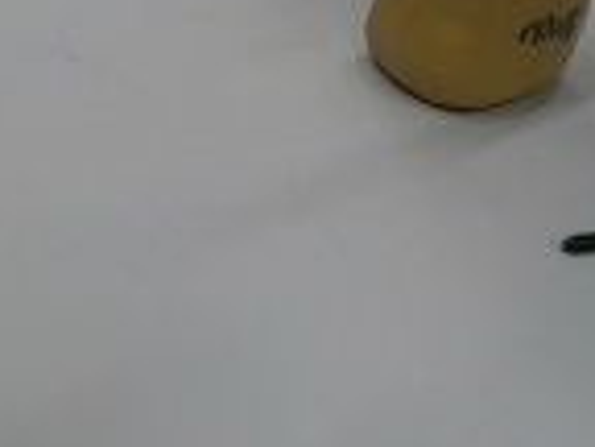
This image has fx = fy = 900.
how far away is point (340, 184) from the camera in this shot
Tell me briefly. Estimated at 0.308 metres.
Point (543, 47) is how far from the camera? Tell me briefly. Roughly 0.343 metres from the viewpoint.
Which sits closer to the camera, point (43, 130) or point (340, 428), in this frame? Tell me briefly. Looks like point (340, 428).
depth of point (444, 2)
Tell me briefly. Around 0.332 metres.
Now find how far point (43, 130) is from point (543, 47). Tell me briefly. Approximately 0.184 metres.
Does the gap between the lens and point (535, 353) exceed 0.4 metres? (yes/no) No
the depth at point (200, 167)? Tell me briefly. Roughly 0.307 metres.
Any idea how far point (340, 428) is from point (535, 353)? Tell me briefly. About 0.065 metres apart.
